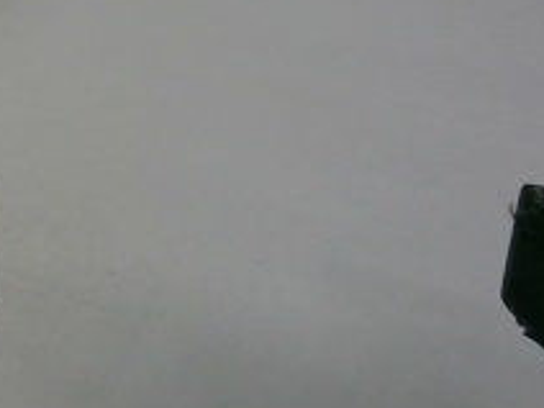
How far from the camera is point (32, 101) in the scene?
22.4cm

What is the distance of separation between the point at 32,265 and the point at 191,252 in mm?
50

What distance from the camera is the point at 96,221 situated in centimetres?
18.0

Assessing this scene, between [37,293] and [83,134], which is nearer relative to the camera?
[37,293]

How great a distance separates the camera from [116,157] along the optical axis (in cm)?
20.1

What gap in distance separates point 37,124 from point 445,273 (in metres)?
0.159

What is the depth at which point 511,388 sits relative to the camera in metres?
0.147

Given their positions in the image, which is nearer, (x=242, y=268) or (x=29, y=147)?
(x=242, y=268)

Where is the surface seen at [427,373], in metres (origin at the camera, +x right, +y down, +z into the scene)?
(0.038, 0.042, 0.149)

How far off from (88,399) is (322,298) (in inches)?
2.70

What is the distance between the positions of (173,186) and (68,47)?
11.0cm

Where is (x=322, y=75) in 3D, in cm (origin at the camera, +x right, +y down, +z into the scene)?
(2.0, -5.3, 23.2)

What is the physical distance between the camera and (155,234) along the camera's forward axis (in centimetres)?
17.7

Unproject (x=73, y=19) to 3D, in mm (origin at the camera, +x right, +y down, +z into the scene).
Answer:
(-101, -94, 269)

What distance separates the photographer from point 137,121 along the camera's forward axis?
214 mm

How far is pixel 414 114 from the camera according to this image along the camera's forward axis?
216mm

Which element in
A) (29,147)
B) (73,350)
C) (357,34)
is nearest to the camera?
(73,350)

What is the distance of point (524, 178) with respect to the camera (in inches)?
7.66

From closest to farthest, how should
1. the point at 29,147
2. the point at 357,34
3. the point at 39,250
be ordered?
the point at 39,250, the point at 29,147, the point at 357,34

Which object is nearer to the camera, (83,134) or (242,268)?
(242,268)

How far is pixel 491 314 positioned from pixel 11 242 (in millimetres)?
145

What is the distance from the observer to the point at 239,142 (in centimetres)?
20.6
